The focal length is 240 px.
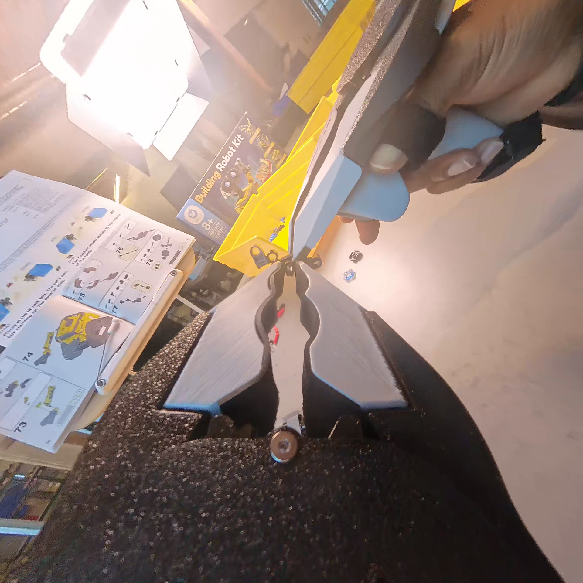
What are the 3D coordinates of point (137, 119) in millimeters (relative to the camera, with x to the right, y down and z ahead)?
(-355, -396, 562)

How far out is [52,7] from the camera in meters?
2.38

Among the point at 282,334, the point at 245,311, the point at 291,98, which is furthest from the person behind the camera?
the point at 291,98

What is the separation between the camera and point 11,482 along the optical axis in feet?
10.00

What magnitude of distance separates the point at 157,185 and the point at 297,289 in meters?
0.66

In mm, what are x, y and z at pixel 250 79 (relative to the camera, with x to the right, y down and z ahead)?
(-117, -600, 691)

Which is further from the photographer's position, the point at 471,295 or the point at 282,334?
the point at 282,334

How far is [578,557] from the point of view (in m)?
0.10

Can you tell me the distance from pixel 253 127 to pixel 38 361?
64.0cm

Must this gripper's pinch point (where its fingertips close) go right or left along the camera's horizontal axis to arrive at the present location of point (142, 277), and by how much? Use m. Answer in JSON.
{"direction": "left", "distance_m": 0.252}

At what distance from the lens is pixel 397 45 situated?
103 millimetres

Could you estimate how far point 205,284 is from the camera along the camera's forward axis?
1.97 m

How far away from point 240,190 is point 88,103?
12.56 inches

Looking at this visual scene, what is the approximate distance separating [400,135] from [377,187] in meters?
0.03

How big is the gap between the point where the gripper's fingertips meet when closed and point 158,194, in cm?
63.1

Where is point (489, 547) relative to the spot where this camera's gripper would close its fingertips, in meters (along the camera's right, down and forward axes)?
(0.032, 0.056, -0.113)

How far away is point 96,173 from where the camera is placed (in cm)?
318.7

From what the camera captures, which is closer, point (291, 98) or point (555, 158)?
point (555, 158)

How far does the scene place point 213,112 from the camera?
0.62 m

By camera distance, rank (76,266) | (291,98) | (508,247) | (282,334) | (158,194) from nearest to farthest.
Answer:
(508,247) < (282,334) < (76,266) < (158,194) < (291,98)

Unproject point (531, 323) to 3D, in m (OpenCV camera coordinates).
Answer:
(0.143, 0.019, 0.146)

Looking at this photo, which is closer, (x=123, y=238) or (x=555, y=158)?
(x=555, y=158)

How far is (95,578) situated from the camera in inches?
1.43

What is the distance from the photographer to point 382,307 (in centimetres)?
24.1

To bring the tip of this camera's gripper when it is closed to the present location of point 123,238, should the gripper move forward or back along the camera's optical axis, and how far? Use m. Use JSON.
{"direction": "forward", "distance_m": 0.284}

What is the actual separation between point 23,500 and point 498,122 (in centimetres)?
519.3

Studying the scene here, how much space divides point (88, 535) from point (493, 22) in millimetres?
216
